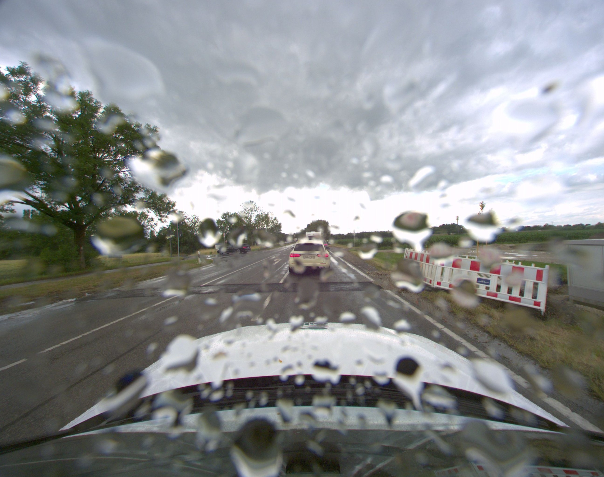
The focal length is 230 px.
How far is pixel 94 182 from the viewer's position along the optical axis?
50.0ft

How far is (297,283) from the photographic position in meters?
7.94

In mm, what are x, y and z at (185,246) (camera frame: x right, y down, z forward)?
(-29543, 2240, 55190)

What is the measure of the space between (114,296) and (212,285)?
279cm

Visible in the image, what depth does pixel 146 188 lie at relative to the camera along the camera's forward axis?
20047 mm

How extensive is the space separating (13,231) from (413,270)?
285 feet

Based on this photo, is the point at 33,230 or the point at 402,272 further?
the point at 33,230

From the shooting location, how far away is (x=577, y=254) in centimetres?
764

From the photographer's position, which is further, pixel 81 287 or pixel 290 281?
pixel 81 287

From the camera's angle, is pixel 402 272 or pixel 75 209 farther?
pixel 75 209

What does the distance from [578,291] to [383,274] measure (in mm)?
6214

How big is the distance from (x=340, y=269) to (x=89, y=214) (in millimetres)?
16893

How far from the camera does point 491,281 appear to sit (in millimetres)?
8437

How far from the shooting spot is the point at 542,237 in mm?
41642

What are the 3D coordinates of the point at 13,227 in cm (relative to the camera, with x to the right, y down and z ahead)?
(-7005, -237, 5407)

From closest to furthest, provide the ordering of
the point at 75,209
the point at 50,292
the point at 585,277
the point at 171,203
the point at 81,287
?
the point at 585,277 < the point at 50,292 < the point at 81,287 < the point at 75,209 < the point at 171,203

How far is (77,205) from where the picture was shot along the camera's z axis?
14.5 metres

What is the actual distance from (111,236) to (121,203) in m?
48.8

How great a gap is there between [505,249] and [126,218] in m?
40.1

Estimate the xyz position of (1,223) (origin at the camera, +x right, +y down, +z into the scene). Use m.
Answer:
(-71.51, -3.21, 53.00)

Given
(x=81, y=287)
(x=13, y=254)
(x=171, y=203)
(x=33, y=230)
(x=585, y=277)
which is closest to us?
(x=585, y=277)

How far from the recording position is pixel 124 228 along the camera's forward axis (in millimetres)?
22967

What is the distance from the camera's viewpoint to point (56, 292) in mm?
8605
